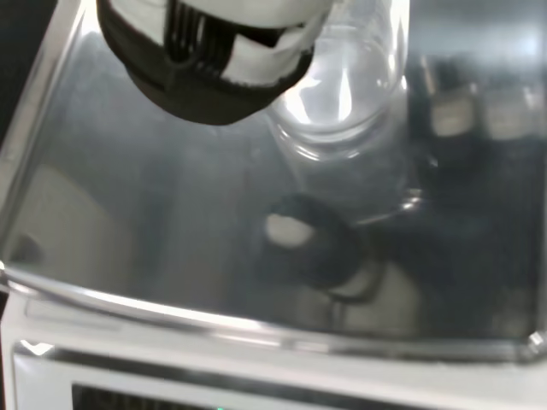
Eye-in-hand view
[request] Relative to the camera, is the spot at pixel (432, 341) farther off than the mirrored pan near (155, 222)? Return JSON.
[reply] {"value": false}
